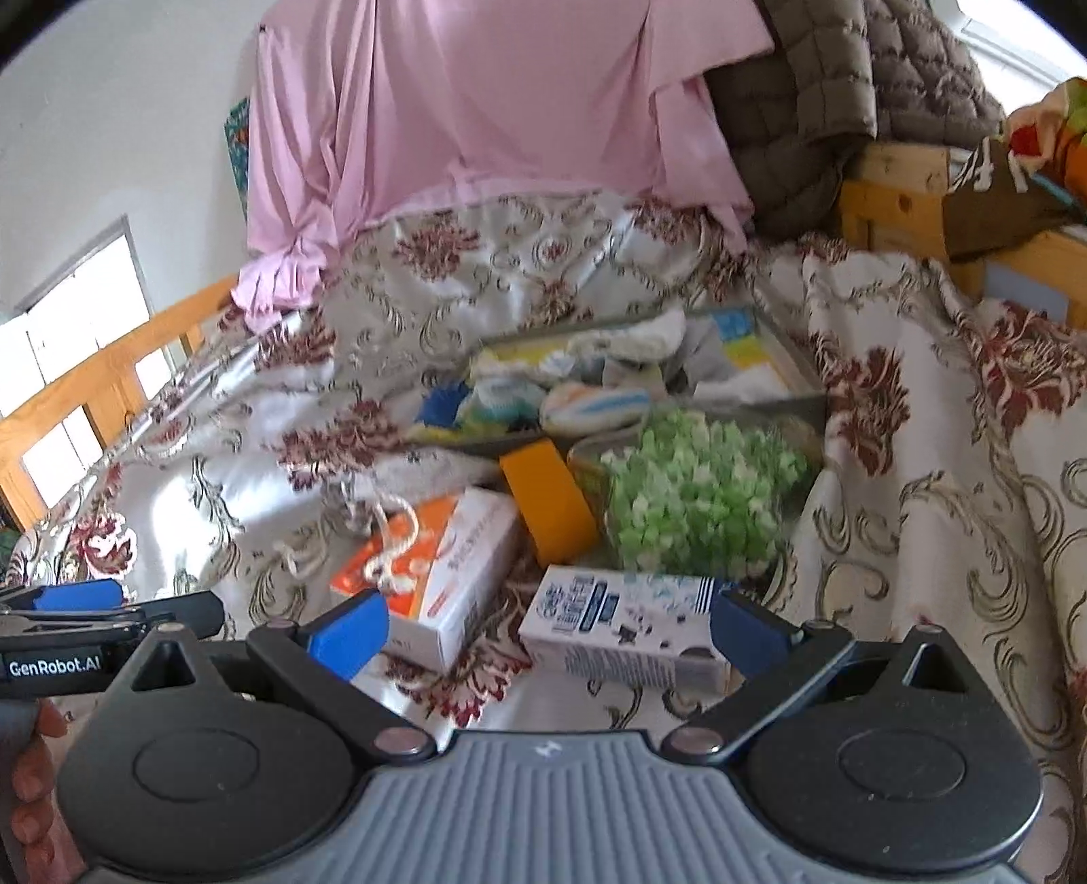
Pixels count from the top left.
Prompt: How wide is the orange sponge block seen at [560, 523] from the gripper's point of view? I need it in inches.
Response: 1.6 inches

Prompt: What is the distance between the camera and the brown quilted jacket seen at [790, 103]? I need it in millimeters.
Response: 585 millimeters

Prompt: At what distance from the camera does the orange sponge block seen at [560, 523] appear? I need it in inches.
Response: 12.4 inches

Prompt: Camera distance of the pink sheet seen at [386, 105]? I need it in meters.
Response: 0.885 meters

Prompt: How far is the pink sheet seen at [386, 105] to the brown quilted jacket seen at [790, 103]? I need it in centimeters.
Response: 85.6 centimeters

